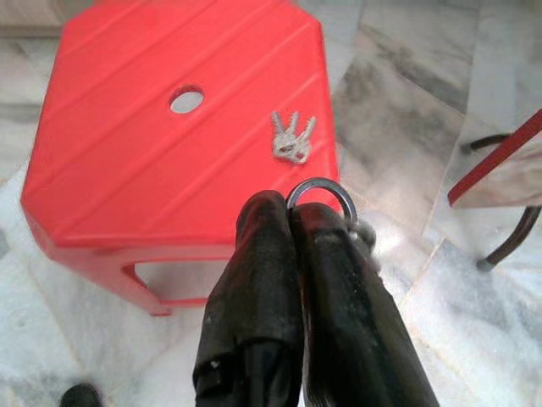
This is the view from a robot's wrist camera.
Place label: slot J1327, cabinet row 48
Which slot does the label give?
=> The label gives slot J1327.
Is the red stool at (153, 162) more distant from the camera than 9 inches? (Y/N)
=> Y.
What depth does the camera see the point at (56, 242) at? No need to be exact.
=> 11 inches.
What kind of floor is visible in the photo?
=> The floor is covered in grey and white marble-look tiles.
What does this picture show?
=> Black gripper fingers reach toward a red plastic stool with a few silver keys on it, and part of another piece of furniture is visible at the right.
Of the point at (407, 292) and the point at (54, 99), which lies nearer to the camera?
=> The point at (54, 99).
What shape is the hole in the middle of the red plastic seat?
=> Round
